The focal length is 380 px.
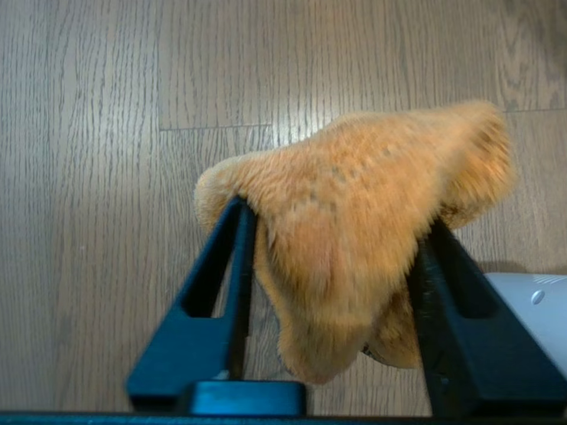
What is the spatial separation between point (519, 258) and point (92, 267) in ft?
1.593

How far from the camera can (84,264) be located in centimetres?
42.7

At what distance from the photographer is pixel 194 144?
0.434 meters

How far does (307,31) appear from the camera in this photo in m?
0.443

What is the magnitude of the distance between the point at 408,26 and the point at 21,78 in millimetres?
458

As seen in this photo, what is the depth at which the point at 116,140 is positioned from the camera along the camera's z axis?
436 millimetres

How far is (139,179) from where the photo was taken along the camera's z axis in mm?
432

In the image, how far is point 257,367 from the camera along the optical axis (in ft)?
1.309

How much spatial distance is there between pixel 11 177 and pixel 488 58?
574mm

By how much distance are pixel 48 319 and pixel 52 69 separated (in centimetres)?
28.8

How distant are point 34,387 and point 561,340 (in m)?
0.504

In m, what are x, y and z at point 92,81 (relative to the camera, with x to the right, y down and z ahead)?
(-0.224, -0.153, 0.441)

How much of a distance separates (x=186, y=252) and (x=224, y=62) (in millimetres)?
225

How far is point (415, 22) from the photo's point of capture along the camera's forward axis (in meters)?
0.442

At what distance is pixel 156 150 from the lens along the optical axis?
434mm

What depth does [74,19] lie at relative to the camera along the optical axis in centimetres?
44.7

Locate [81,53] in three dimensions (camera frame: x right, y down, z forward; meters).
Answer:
(-0.237, -0.187, 0.444)

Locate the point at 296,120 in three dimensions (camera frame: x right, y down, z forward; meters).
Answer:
(0.013, -0.106, 0.435)
